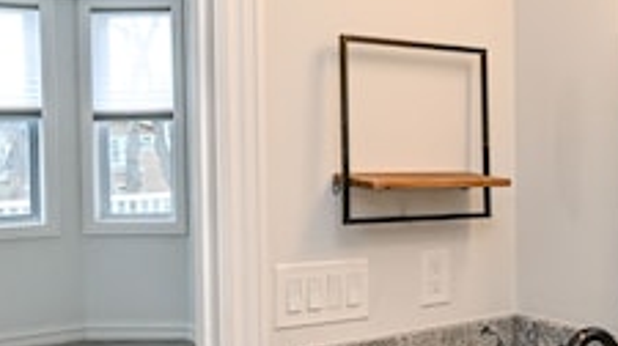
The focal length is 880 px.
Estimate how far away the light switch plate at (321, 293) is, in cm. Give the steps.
Edges: (275, 293), (369, 293)
Physical size ≈ 17.9 cm
Apparent size = 369 - 275 = 94 px
Distance = focal length * physical size / apparent size = 880 * 17.9 / 94 = 167.6 cm
